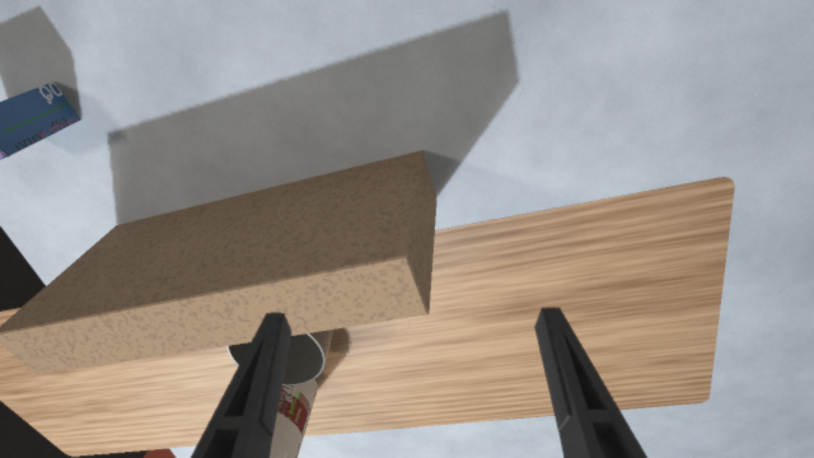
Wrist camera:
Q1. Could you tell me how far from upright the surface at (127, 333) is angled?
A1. 90°

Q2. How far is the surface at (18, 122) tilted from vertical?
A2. 0°

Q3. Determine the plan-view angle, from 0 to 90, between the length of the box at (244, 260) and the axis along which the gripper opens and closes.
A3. 16°

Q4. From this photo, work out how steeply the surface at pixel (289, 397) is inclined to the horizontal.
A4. 90°

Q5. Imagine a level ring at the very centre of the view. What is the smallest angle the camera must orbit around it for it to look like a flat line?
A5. 56°

